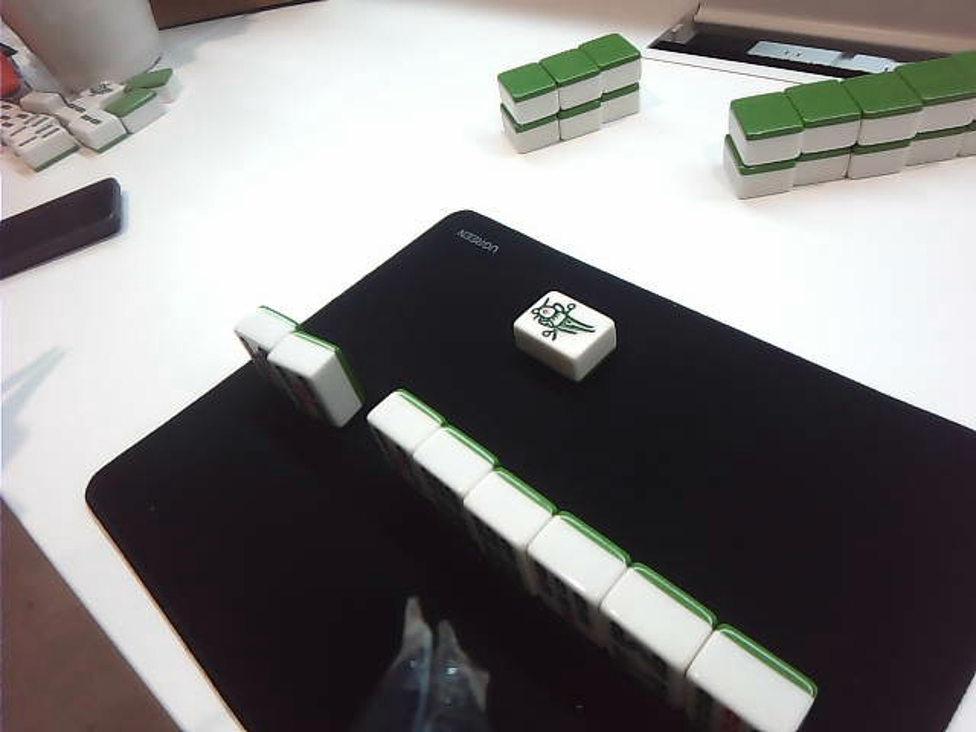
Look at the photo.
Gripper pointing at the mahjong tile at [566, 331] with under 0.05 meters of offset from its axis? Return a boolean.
False

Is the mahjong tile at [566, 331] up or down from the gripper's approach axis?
Down

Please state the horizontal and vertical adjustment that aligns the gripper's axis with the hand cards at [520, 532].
Right by 1.5 centimeters, down by 10.4 centimeters

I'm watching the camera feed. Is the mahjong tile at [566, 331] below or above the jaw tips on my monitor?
Above

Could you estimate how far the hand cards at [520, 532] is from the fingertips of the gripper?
Approximately 16.1 centimeters

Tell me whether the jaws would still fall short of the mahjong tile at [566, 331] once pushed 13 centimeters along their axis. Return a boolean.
True

